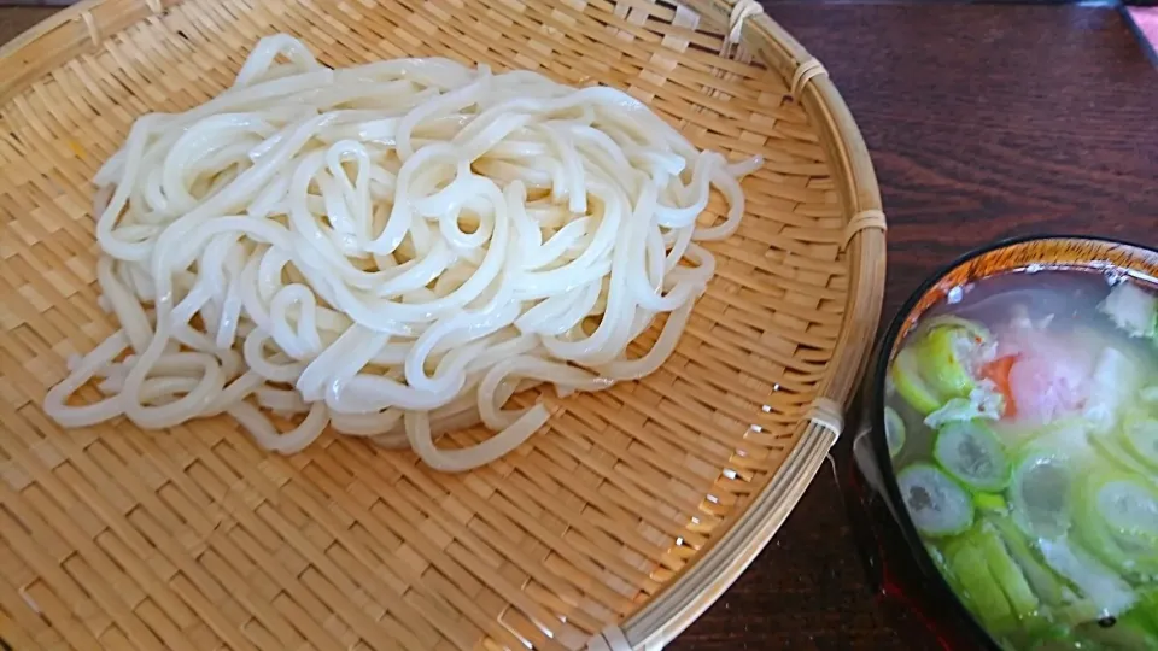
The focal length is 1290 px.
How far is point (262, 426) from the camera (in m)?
0.397
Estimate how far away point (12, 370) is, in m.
0.400
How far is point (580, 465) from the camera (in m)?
0.390
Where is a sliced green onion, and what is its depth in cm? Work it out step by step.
Location: (972, 455)
Edges: (941, 428), (1006, 485)
Apparent span = √((1006 − 941)² + (485 − 428)²) = 86 px
Physical span ≈ 2.3 cm
Depth = focal length × physical span ÷ apparent span = 1290 × 2.3 ÷ 86 = 34.5 cm
